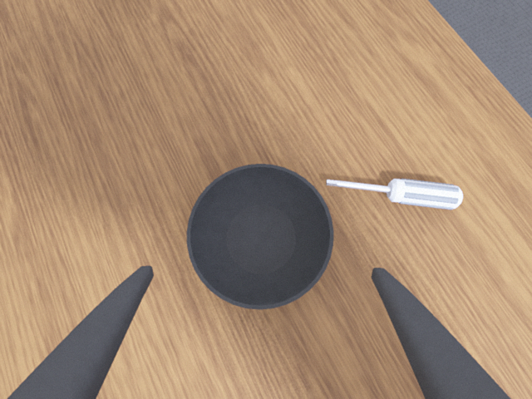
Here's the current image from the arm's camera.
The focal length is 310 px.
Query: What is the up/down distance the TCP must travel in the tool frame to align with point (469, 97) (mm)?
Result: 42 mm up.
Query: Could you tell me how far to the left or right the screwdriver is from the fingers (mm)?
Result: 130 mm to the right.
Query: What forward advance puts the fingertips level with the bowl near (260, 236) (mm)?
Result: 125 mm.
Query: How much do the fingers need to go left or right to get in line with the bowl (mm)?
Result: 3 mm to the left.
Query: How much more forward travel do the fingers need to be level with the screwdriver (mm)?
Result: 136 mm.
